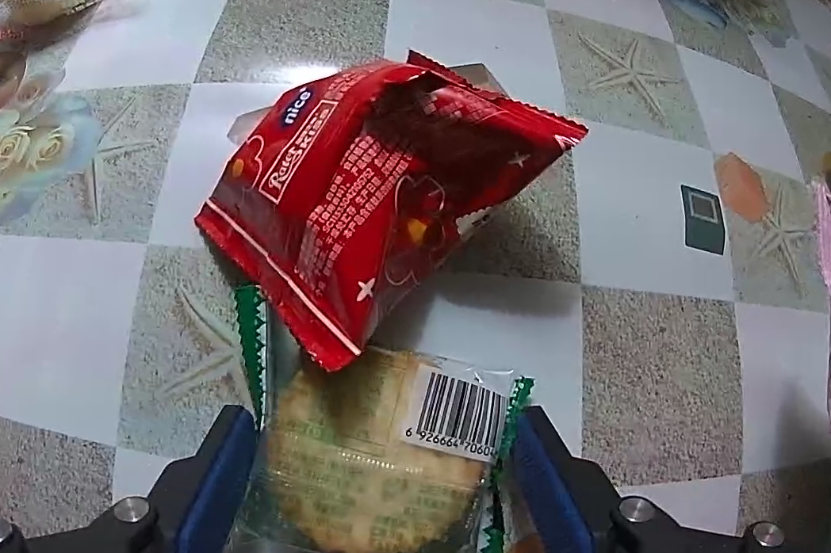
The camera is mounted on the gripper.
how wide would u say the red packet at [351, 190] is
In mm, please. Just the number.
72
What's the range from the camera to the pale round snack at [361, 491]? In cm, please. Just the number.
10
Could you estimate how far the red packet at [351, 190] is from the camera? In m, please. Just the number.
0.10
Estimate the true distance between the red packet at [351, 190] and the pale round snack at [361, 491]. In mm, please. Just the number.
66
